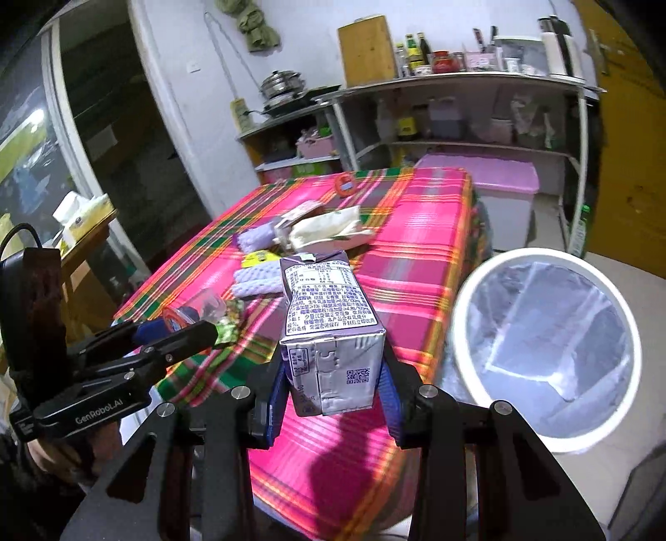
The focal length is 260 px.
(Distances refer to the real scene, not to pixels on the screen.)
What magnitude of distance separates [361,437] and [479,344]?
8.26 inches

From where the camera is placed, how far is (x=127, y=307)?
418 mm

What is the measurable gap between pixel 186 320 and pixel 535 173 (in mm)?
1145

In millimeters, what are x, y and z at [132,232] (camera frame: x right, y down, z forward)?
(-2552, -604, 2513)

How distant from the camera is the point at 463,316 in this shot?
0.738 ft

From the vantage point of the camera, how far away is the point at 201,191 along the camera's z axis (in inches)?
54.47

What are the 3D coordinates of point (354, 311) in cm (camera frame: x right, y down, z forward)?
(0.9, 1.2, 9.8)

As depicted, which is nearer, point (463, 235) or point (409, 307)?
point (409, 307)

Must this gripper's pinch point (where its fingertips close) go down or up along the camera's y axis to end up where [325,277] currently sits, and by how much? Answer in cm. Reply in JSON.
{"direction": "up", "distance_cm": 3.8}

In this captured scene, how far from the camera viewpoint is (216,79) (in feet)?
3.526

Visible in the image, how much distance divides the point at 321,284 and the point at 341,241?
17.9 centimetres

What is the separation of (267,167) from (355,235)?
140.1 centimetres

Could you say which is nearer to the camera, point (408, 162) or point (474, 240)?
point (474, 240)

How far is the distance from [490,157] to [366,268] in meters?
1.074

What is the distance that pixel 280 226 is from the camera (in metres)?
0.323

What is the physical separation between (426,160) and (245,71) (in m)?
1.306

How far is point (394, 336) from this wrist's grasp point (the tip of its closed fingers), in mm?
94

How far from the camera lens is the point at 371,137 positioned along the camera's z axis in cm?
118.1

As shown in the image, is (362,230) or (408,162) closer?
(362,230)

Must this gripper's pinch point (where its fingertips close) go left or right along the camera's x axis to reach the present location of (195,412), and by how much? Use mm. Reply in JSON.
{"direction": "left", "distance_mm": 47}

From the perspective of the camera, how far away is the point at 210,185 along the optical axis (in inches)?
52.79

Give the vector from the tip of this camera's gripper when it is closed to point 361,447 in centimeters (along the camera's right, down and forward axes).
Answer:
(1.9, 7.6, 1.5)

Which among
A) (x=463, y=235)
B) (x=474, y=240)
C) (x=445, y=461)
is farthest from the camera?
(x=474, y=240)

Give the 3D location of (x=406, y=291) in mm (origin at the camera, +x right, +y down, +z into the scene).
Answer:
(72, 12, 241)

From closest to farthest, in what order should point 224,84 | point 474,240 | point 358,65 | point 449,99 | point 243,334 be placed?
1. point 243,334
2. point 474,240
3. point 449,99
4. point 358,65
5. point 224,84

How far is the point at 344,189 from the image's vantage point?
452 millimetres

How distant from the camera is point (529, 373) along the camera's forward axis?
28.7 cm
